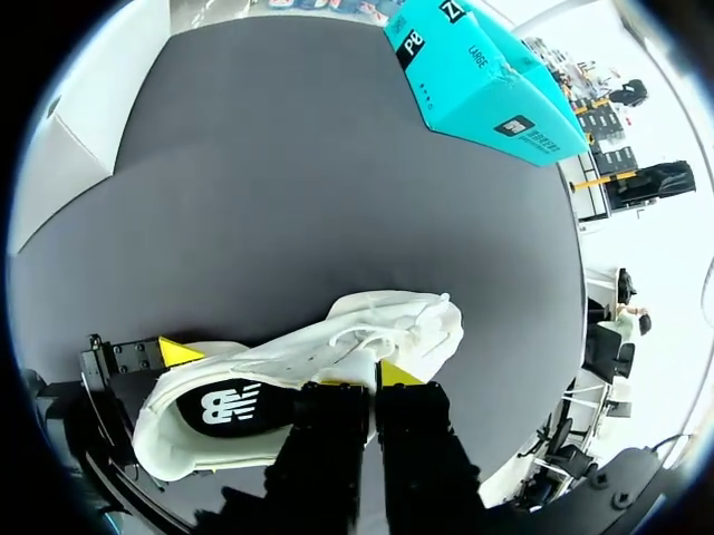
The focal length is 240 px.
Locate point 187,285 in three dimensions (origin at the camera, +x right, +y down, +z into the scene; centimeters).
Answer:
(-16.5, 1.0, 16.0)

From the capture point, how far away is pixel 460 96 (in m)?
0.21

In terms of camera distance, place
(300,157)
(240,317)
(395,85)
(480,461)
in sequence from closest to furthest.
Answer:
(240,317), (300,157), (395,85), (480,461)

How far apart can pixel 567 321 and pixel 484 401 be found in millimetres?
387

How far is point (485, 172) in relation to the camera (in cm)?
32.5

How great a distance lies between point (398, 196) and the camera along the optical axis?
252mm

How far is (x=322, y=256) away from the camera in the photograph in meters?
0.21

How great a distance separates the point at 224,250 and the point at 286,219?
0.06m

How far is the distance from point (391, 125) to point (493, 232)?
0.21 metres

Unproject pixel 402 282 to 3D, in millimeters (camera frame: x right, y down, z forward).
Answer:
(30, 9, 248)

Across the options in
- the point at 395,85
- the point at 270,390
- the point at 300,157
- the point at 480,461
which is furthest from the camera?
the point at 480,461

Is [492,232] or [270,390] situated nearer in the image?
[270,390]

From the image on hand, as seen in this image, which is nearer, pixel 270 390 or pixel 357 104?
pixel 270 390

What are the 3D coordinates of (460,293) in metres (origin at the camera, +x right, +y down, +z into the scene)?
(0.110, 0.025, 0.283)

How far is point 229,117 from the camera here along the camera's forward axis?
172mm

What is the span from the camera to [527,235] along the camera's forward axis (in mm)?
368

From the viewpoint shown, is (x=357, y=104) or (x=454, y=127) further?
(x=454, y=127)

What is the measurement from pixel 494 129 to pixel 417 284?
27.0cm

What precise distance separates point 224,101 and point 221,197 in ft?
0.41

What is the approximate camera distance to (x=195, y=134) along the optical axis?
0.16 metres

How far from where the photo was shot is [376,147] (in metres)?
0.24

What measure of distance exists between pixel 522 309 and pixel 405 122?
1.166ft

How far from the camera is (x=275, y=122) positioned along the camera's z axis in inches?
7.67
